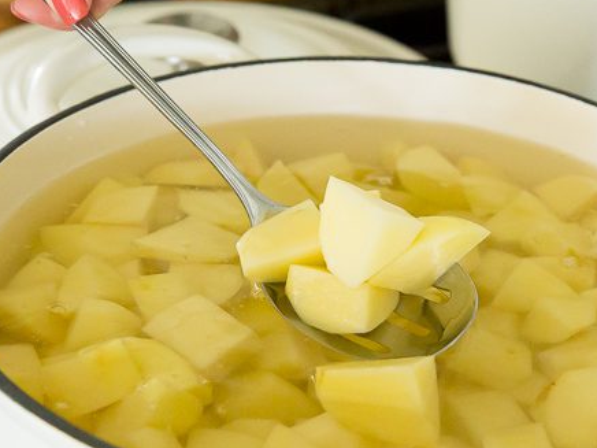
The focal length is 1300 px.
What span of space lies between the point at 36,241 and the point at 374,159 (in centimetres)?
17

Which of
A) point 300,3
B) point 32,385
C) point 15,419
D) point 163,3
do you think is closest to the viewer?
point 15,419

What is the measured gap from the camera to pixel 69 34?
2.55 ft

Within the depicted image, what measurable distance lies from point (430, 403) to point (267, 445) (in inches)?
2.4

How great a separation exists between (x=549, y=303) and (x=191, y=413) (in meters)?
0.15

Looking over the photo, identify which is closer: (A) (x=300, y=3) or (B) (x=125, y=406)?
(B) (x=125, y=406)

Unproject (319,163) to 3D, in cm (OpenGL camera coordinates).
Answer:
(1, 3, -62)

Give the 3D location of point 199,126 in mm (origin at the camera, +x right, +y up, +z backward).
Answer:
(-46, 45, -610)

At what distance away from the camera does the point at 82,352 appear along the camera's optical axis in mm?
485

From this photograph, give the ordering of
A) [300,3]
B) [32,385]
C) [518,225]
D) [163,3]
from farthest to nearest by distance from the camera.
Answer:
[300,3] > [163,3] > [518,225] > [32,385]

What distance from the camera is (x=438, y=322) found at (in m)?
0.53

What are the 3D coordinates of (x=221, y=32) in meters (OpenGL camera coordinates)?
(-0.05, 0.11, -0.78)

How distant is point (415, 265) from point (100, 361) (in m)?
0.12

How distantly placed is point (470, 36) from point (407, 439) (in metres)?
0.41

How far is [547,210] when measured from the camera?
590mm

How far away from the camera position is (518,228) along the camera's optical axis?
1.90 ft

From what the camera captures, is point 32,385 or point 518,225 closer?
point 32,385

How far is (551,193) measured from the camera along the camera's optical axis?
599 mm

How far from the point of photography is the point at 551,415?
47 centimetres

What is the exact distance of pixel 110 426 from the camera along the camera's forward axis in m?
0.46

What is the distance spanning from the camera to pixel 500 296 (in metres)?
0.54

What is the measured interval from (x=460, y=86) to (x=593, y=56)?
5.9 inches

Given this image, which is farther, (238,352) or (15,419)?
(238,352)
